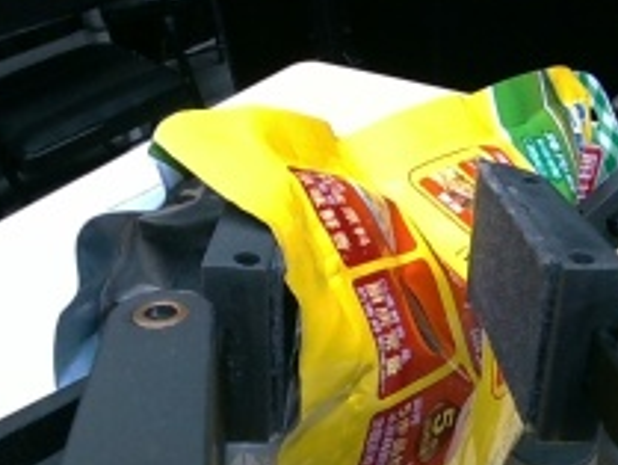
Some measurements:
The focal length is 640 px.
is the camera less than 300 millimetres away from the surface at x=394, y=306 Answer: Yes.
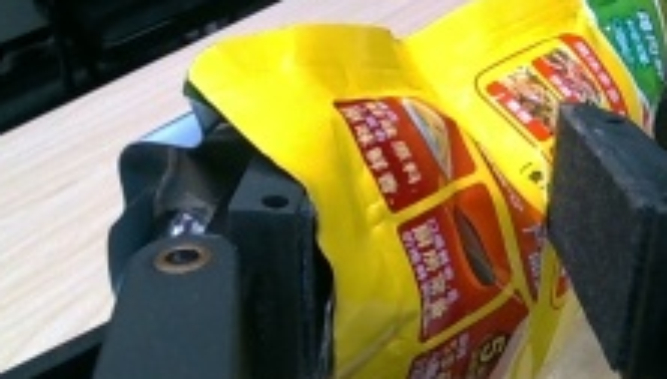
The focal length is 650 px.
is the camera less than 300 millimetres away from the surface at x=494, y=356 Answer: Yes.
